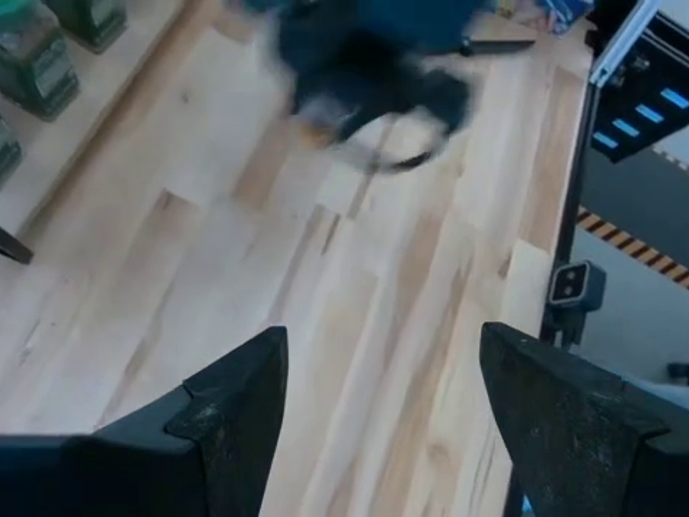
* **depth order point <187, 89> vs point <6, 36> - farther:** point <187, 89>
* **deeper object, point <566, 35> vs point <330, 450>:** point <566, 35>
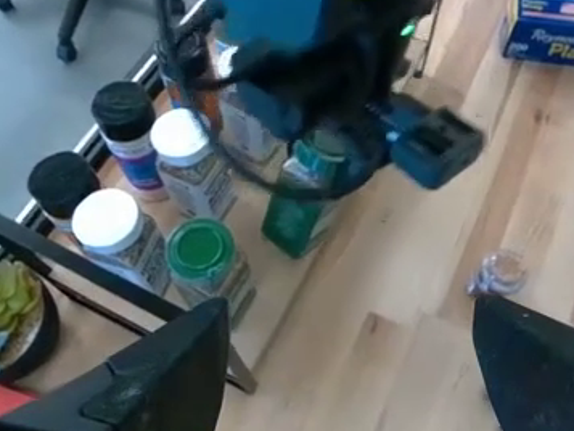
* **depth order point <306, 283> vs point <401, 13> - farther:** point <306, 283>
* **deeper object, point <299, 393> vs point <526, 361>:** point <299, 393>
